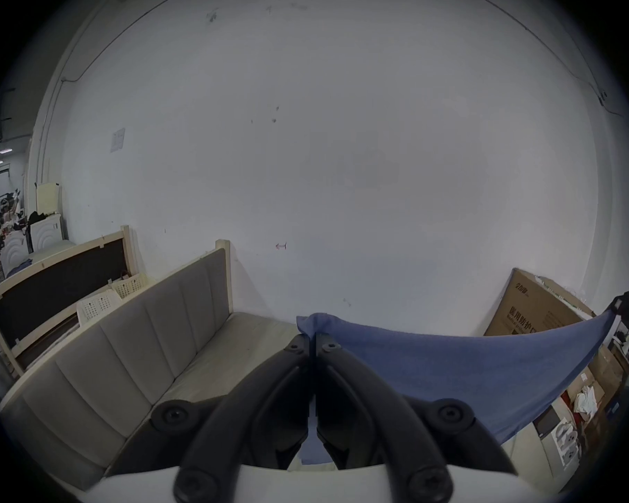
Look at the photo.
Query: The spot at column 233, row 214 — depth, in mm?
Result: Approx. 847 millimeters
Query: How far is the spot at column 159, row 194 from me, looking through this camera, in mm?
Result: Approx. 871 millimeters
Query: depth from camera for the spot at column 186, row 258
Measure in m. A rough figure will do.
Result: Approx. 0.96 meters
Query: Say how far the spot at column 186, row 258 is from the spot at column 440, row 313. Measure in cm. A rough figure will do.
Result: Approx. 140 centimeters
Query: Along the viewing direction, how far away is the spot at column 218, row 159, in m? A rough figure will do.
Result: Approx. 0.78 meters
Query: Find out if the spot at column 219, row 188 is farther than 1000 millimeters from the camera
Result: Nope
